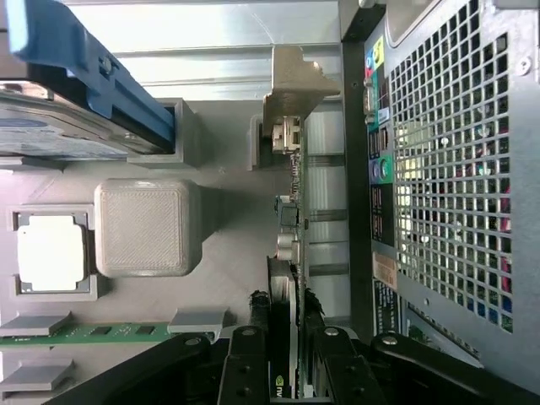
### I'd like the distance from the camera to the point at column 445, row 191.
14 centimetres

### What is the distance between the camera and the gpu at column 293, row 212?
15 centimetres

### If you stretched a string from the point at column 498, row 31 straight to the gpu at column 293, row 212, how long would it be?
10 centimetres

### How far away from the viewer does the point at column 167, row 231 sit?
9 centimetres

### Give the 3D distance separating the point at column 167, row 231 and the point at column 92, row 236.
16 centimetres

